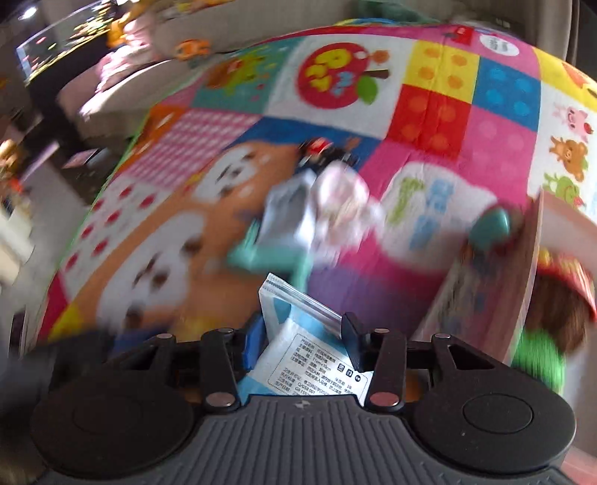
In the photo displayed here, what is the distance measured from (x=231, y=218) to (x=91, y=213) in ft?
0.965

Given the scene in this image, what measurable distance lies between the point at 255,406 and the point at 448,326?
0.149 metres

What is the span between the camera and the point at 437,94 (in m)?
0.293

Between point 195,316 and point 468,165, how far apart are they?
1.101ft

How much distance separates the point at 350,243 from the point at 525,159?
0.267 meters

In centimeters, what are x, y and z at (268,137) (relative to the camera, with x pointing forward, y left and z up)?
(35.7, 4.8, 15.7)

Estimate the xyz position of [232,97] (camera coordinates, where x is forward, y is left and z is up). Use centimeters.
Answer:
(42.9, 12.5, 27.3)

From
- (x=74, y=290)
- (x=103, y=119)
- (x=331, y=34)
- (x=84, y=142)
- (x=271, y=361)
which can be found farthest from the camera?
(x=84, y=142)

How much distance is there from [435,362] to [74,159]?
1830 mm

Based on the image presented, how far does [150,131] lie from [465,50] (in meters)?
0.588

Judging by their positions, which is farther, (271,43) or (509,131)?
(271,43)

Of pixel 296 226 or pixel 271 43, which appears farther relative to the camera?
pixel 271 43

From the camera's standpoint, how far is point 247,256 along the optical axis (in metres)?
0.208

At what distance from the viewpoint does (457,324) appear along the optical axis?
0.520ft

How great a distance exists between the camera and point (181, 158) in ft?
1.262

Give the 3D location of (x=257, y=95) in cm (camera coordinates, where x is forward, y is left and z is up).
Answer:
(40.7, 7.6, 26.0)

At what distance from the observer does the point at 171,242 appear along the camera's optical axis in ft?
0.850

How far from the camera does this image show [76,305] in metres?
0.230

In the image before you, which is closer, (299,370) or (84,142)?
(299,370)

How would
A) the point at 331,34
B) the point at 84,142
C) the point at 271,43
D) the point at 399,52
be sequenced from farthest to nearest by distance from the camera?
1. the point at 84,142
2. the point at 271,43
3. the point at 331,34
4. the point at 399,52

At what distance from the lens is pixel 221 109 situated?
437 mm

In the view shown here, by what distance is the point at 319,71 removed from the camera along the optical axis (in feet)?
1.181

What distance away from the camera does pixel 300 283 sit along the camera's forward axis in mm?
203
